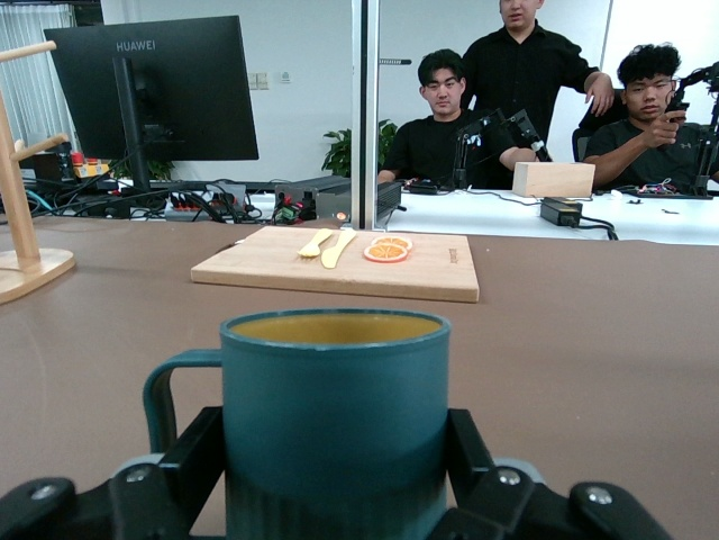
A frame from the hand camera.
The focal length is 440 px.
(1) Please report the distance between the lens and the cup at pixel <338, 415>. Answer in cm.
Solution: It's about 11.4 cm away.
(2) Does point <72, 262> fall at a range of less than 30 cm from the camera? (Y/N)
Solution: N
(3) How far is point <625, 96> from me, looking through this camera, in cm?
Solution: 140.7 cm from the camera.
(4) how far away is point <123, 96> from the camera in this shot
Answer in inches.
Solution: 40.7 in from the camera.
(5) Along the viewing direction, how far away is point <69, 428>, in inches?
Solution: Around 10.4 in.
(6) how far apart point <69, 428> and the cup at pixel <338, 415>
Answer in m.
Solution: Roughly 0.235 m.
